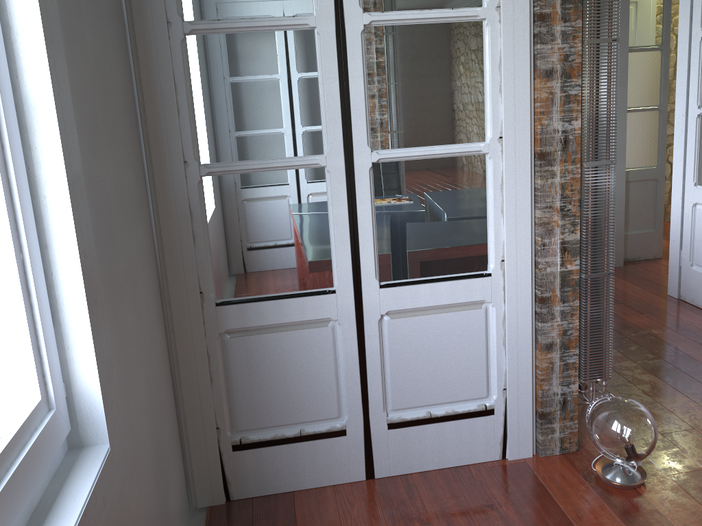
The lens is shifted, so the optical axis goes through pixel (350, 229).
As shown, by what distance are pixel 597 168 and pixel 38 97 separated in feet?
5.56

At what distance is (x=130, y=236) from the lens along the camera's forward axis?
1.61m

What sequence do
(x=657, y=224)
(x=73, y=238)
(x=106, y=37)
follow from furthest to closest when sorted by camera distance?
(x=657, y=224) > (x=106, y=37) > (x=73, y=238)

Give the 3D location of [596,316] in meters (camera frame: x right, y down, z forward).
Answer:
(0.87, 0.31, 2.16)

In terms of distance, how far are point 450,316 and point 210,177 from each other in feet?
3.12

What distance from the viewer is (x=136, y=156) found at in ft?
5.88

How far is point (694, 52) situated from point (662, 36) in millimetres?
1054

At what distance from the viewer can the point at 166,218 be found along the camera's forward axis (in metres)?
1.91

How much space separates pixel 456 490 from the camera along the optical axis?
6.93 feet

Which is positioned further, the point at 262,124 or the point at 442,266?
the point at 442,266

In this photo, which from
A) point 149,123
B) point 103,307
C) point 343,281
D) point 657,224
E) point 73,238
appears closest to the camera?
point 73,238

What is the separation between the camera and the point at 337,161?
6.45 ft

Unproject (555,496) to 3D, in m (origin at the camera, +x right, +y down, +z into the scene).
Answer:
(0.69, 0.90, 2.04)

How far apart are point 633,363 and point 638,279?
1476mm

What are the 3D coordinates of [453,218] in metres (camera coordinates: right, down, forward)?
(0.35, -0.04, 2.08)

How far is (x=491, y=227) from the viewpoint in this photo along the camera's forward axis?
6.88ft

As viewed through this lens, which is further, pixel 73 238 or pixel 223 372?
pixel 223 372

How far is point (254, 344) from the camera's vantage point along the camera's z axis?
205 cm

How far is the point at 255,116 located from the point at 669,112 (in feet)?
17.1

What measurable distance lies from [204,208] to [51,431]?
0.94 metres

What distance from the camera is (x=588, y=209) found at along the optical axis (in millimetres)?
2078

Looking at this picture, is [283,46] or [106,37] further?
[283,46]

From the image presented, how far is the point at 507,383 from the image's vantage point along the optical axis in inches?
86.6
